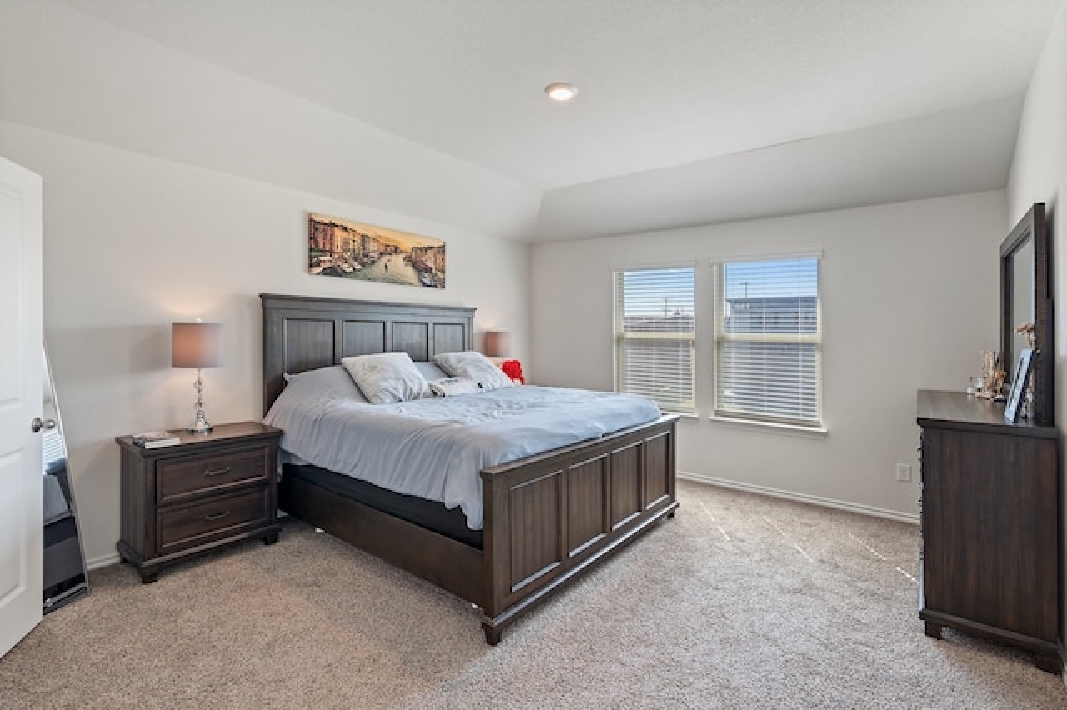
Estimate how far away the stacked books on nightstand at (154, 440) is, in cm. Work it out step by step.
Opposite edges: (133, 442), (178, 436)
Physical size ≈ 25.0 cm
Size in the image = sqrt((178 - 133)^2 + (442 - 436)^2) = 45 px
Focal length ≈ 520 px
Distance from the camera = focal length * physical size / size in the image = 520 * 25.0 / 45 = 288.9 cm
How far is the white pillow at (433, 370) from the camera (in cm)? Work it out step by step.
Opposite edges: (413, 362), (447, 377)
Physical size ≈ 31.3 cm
Size in the image = sqrt((447 - 413)^2 + (377 - 362)^2) = 37 px
Distance from the camera = focal length * physical size / size in the image = 520 * 31.3 / 37 = 439.9 cm
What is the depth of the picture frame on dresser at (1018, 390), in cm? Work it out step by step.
Opposite edges: (1028, 348), (1009, 423)
Physical size ≈ 34.3 cm
Size in the image = sqrt((1028 - 1009)^2 + (423 - 348)^2) = 77 px
Distance from the camera = focal length * physical size / size in the image = 520 * 34.3 / 77 = 231.6 cm
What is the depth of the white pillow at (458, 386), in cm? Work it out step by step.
Opposite edges: (430, 390), (478, 383)
Physical size ≈ 37.3 cm
Size in the image = sqrt((478 - 430)^2 + (390 - 383)^2) = 49 px
Distance from the camera = focal length * physical size / size in the image = 520 * 37.3 / 49 = 395.8 cm
